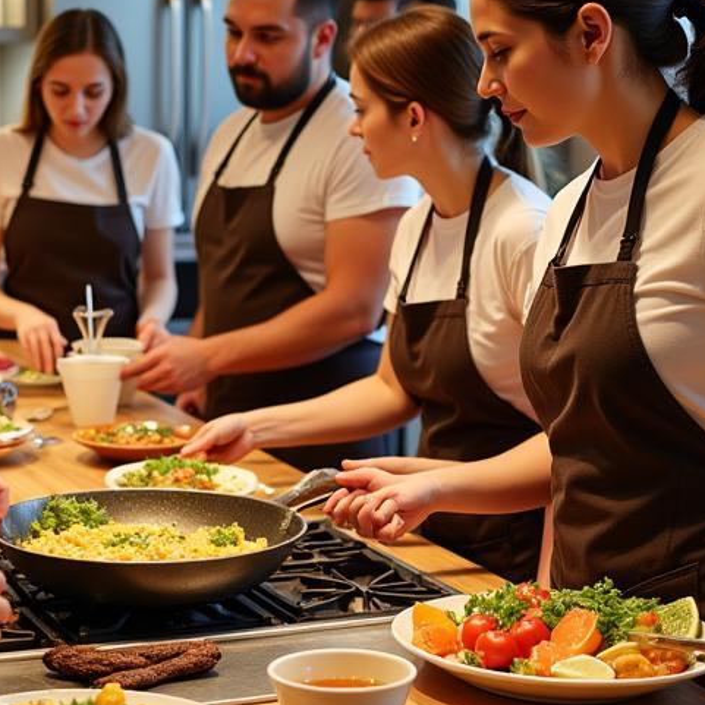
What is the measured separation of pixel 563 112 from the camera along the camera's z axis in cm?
235

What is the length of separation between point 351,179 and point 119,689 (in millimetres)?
2219

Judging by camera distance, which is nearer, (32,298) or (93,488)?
(93,488)

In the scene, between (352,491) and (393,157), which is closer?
(352,491)

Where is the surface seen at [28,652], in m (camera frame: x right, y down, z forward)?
(-0.38, 0.36, 2.05)

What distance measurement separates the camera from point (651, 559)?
2.29 meters

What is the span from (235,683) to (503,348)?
1.01 meters

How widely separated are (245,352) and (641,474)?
159 centimetres

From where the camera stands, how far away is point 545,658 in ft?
6.29

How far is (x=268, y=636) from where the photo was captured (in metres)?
2.17

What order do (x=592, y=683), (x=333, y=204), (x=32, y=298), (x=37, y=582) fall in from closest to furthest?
(x=592, y=683), (x=37, y=582), (x=333, y=204), (x=32, y=298)

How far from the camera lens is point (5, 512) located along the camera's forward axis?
2194mm

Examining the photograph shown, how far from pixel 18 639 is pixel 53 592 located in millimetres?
130

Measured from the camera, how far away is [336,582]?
2400 mm

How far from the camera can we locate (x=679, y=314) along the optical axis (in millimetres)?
2225

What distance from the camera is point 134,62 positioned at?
7084 mm

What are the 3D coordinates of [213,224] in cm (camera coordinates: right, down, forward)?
(-33, -30, 417)

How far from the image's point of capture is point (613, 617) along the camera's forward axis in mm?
1985

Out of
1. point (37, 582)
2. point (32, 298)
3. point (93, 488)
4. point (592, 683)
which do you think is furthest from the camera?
point (32, 298)

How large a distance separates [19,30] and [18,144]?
2678mm

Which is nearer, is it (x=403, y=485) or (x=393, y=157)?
(x=403, y=485)

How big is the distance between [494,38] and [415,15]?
826mm

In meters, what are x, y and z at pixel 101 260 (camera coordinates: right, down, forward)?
(-0.68, -0.25, 4.72)
